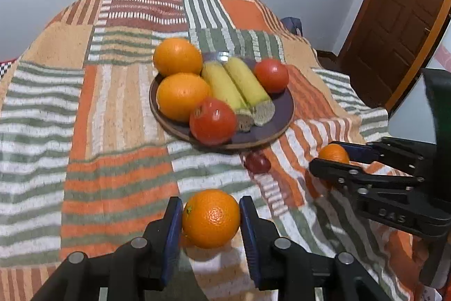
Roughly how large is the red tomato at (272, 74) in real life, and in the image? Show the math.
Physical size ≈ 5.0 cm
Edges: (262, 59), (283, 90)
Size in the image = √((283 − 262)² + (90 − 59)²) = 37 px
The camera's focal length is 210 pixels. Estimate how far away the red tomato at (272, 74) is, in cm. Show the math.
Distance = focal length × physical size / size in the image = 210 × 5.0 / 37 = 28.4 cm
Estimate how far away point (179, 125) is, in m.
0.232
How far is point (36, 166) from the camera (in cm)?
17.9
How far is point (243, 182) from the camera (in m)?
0.206
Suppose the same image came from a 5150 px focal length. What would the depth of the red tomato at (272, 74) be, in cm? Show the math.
Distance = focal length × physical size / size in the image = 5150 × 5.0 / 37 = 695.9 cm
